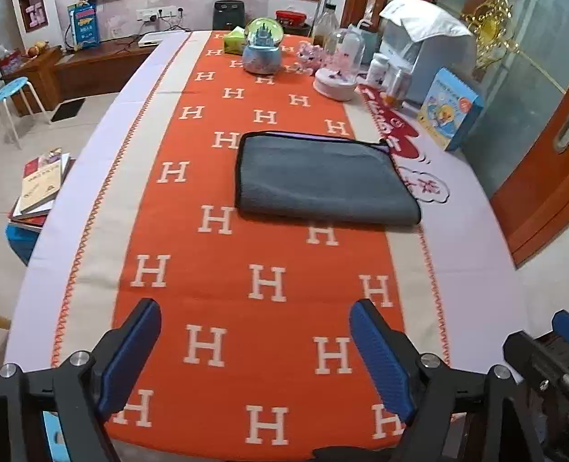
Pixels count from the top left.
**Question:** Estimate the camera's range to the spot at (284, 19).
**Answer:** 60.8 in

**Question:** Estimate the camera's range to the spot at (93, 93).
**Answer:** 66.0 in

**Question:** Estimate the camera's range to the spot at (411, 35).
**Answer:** 20.4 in

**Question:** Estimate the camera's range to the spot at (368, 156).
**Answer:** 19.3 in

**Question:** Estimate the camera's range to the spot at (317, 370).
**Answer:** 11.6 in

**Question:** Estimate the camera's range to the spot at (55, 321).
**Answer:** 10.1 in

